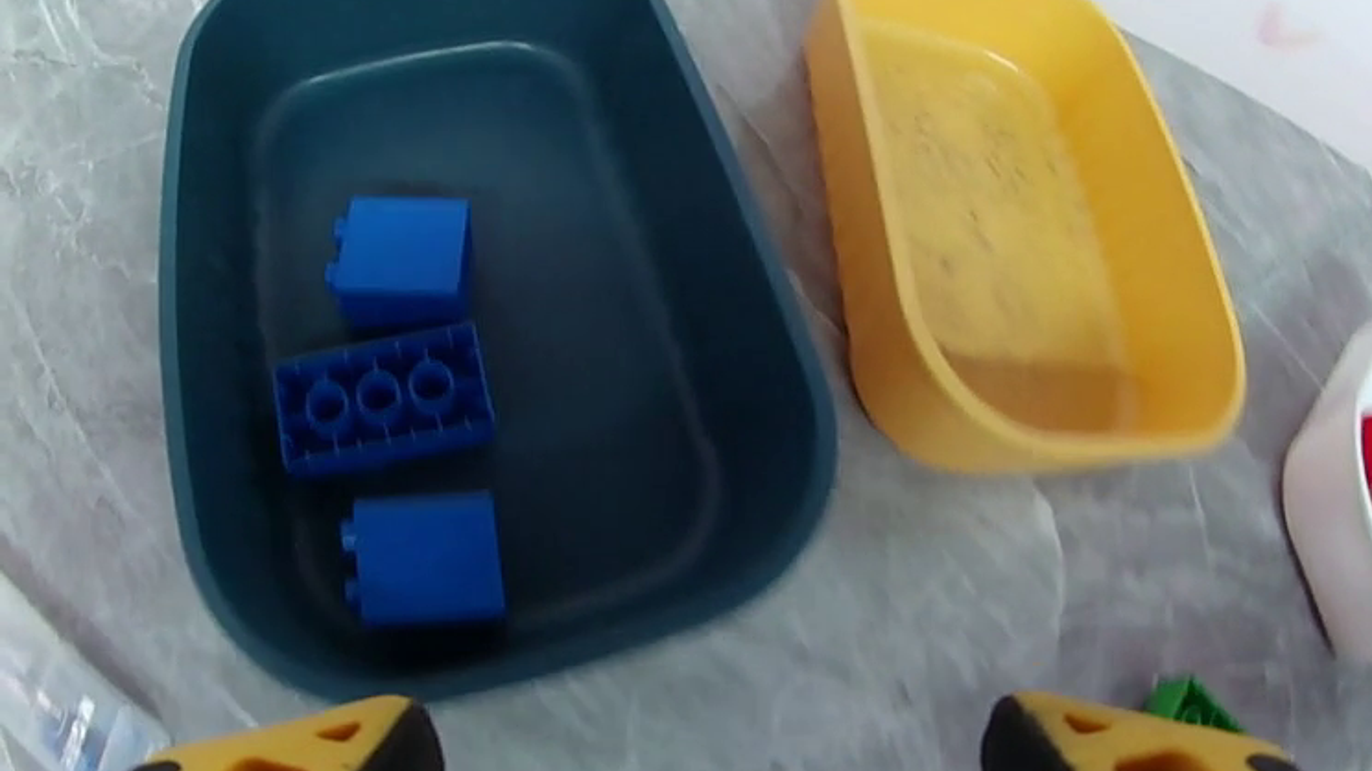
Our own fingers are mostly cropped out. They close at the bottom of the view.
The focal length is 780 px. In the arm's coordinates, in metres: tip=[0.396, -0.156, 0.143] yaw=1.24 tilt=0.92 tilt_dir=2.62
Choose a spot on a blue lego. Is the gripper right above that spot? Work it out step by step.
Blue lego: pixel (371, 404)
Spot straight below the gripper: (603, 705)
Offset right in the image ≈ -0.075 m
Offset up in the image ≈ 0.079 m
Image right, in the arm's axes = (cos(yaw), sin(yaw)) = (cos(1.24), sin(1.24)) = (0.325, 0.946)
Image up, in the arm's axes = (-sin(yaw), cos(yaw)) = (-0.946, 0.325)
Move = offset right × image right + offset up × image up = -0.075 × (0.325, 0.946) + 0.079 × (-0.946, 0.325) = (-0.099, -0.045) m
New position = tip + move = (0.396, -0.156) + (-0.099, -0.045) = (0.297, -0.201) m
Length of the move = √((-0.099)² + (-0.045)²) = 0.109 m
Lined up (within 0.02 m)? 0.109 ≥ 0.02, so no
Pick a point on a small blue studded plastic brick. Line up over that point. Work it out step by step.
Small blue studded plastic brick: pixel (426, 565)
Spot straight below the gripper: (603, 705)
Offset right in the image ≈ -0.052 m
Offset up in the image ≈ 0.033 m
Image right, in the arm's axes = (cos(yaw), sin(yaw)) = (cos(1.24), sin(1.24)) = (0.325, 0.946)
Image up, in the arm's axes = (-sin(yaw), cos(yaw)) = (-0.946, 0.325)
Move = offset right × image right + offset up × image up = -0.052 × (0.325, 0.946) + 0.033 × (-0.946, 0.325) = (-0.048, -0.038) m
New position = tip + move = (0.396, -0.156) + (-0.048, -0.038) = (0.348, -0.194) m
Length of the move = √((-0.048)² + (-0.038)²) = 0.061 m
Lined up already (within 0.02 m)? 0.061 ≥ 0.02, so no
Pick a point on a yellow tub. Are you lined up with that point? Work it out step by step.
Yellow tub: pixel (1042, 320)
Spot straight below the gripper: (603, 705)
Offset right in the image ≈ 0.175 m
Offset up in the image ≈ 0.147 m
Image right, in the arm's axes = (cos(yaw), sin(yaw)) = (cos(1.24), sin(1.24)) = (0.325, 0.946)
Image up, in the arm's axes = (-sin(yaw), cos(yaw)) = (-0.946, 0.325)
Move = offset right × image right + offset up × image up = 0.175 × (0.325, 0.946) + 0.147 × (-0.946, 0.325) = (-0.082, 0.213) m
New position = tip + move = (0.396, -0.156) + (-0.082, 0.213) = (0.314, 0.057) m
Length of the move = √((-0.082)² + 0.213²) = 0.228 m
Lined up (within 0.02 m)? 0.228 ≥ 0.02, so no
